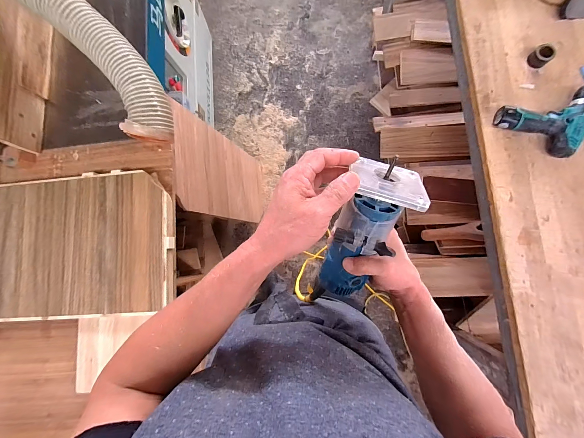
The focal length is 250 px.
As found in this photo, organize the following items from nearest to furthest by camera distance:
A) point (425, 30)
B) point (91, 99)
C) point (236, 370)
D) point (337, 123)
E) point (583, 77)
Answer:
point (236, 370) < point (583, 77) < point (91, 99) < point (425, 30) < point (337, 123)

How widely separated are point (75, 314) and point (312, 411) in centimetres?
69.4

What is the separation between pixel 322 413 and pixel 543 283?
2.228 ft

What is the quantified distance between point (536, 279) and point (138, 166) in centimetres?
107.3

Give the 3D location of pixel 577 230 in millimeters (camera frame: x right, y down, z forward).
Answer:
(678, 26, 599)

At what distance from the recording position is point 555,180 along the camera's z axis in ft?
2.06

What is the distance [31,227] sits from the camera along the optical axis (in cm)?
68.1

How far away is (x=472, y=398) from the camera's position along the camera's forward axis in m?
0.31

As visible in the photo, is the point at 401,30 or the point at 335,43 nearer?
the point at 401,30

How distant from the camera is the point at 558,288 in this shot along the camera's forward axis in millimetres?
602

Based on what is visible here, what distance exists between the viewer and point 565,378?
1.887ft

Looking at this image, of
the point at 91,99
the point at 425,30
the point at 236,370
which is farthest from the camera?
the point at 425,30

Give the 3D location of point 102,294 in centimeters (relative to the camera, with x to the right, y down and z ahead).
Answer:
(-48.0, 19.2, 64.0)

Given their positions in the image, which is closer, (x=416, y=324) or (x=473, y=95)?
(x=416, y=324)

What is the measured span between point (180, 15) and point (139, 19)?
349 mm

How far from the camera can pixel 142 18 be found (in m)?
0.79

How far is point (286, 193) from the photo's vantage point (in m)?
0.25

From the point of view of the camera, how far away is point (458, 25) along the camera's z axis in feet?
2.28

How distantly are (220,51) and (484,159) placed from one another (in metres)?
1.57

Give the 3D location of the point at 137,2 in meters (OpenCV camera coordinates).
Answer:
(-0.478, -0.670, 0.781)

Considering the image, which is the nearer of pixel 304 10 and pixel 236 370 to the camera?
pixel 236 370

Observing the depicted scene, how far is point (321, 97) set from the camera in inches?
58.64

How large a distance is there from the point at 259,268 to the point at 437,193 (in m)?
0.92
